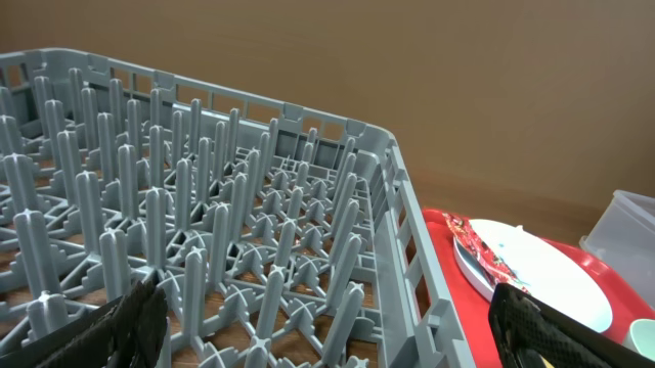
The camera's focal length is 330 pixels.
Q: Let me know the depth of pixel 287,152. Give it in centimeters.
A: Depth: 50.0 centimeters.
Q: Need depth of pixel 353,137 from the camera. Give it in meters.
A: Around 0.488 meters.
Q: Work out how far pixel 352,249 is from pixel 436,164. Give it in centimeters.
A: Roughly 44.9 centimeters in a straight line.
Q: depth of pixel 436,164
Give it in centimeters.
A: Roughly 65.3 centimeters from the viewpoint.
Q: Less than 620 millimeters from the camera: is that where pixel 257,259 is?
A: Yes
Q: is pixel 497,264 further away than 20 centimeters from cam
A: Yes
